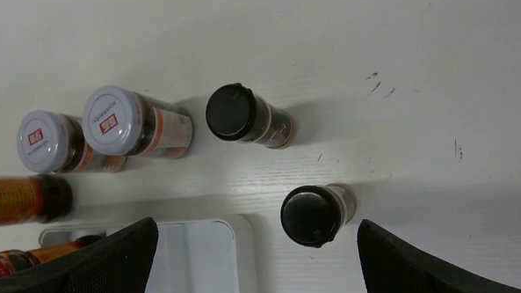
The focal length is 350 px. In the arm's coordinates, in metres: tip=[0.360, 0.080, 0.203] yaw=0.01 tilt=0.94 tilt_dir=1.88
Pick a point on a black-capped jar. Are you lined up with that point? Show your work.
Black-capped jar: at (315, 211)
Going straight down, the gripper lands at: (309, 214)
Gap right in the image ≈ 0.004 m
Gap up in the image ≈ 0.002 m
Image right, in the arm's axes = (cos(yaw), sin(yaw)) = (cos(0.01), sin(0.01)) = (1.000, 0.010)
Image up, in the arm's axes = (-sin(yaw), cos(yaw)) = (-0.010, 1.000)
Move = gap right · image right + gap up · image up = 0.004 · (1.000, 0.010) + 0.002 · (-0.010, 1.000) = (0.004, 0.002) m
New position = tip + move = (0.360, 0.080) + (0.004, 0.002) = (0.364, 0.082) m
Distance to move = √(0.004² + 0.002²) = 0.004 m
Lined up (within 0.02 m)? 0.004 < 0.02, so yes
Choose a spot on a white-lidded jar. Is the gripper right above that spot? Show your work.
White-lidded jar: at (52, 145)
Going straight down, the gripper lands at: (309, 214)
Gap right in the image ≈ -0.254 m
Gap up in the image ≈ 0.057 m
Image right, in the arm's axes = (cos(yaw), sin(yaw)) = (cos(0.01), sin(0.01)) = (1.000, 0.010)
Image up, in the arm's axes = (-sin(yaw), cos(yaw)) = (-0.010, 1.000)
Move = gap right · image right + gap up · image up = -0.254 · (1.000, 0.010) + 0.057 · (-0.010, 1.000) = (-0.255, 0.054) m
New position = tip + move = (0.360, 0.080) + (-0.255, 0.054) = (0.105, 0.134) m
Distance to move = √((-0.255)² + 0.054²) = 0.261 m
Lined up (within 0.02 m)? 0.261 ≥ 0.02, so no
